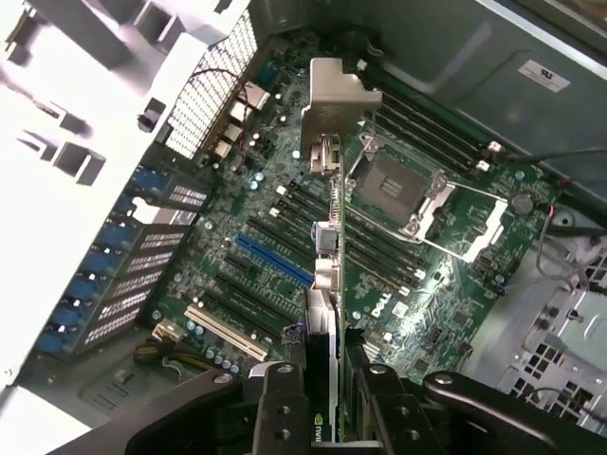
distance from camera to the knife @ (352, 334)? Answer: The camera can't see the knife from here.
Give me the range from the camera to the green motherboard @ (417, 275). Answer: 34.0 cm
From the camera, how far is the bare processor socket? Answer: 35.3 cm
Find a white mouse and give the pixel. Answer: I don't see the white mouse anywhere in the frame.
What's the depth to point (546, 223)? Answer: 33.6 cm
